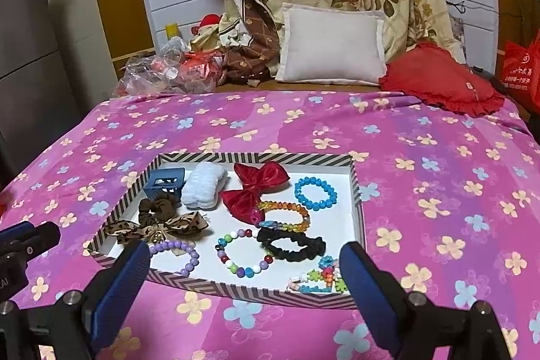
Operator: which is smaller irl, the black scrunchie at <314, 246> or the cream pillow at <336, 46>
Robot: The black scrunchie.
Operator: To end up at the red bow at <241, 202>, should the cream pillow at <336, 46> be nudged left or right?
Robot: Left.
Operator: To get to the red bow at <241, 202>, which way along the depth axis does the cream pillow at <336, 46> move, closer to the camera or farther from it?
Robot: Closer.
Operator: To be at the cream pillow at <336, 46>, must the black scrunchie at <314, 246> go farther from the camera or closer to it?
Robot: Farther.
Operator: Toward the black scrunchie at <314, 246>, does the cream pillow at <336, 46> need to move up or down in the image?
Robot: Down.
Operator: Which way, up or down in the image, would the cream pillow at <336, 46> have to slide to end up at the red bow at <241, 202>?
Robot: Down.
